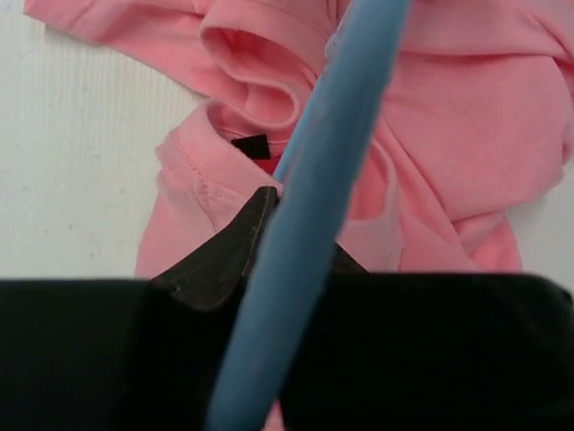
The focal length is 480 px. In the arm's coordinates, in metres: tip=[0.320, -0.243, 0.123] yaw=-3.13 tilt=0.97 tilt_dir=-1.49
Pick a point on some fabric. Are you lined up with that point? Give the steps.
Fabric: pixel (534, 32)
Going straight down, the gripper lands at: (311, 192)
Error right in the image: about 0.101 m
Error up in the image: about 0.068 m
Image right, in the arm's axes = (cos(yaw), sin(yaw)) = (cos(-3.13), sin(-3.13)) = (-1.000, -0.012)
Image up, in the arm's axes = (-sin(yaw), cos(yaw)) = (0.012, -1.000)
Move = error right * image right + error up * image up = 0.101 * (-1.000, -0.012) + 0.068 * (0.012, -1.000) = (-0.100, -0.069) m
New position = tip + move = (0.320, -0.243) + (-0.100, -0.069) = (0.220, -0.312) m
Length of the move = sqrt((-0.100)^2 + (-0.069)^2) = 0.121 m
Lined up (within 0.02 m)? 0.121 >= 0.02, so no
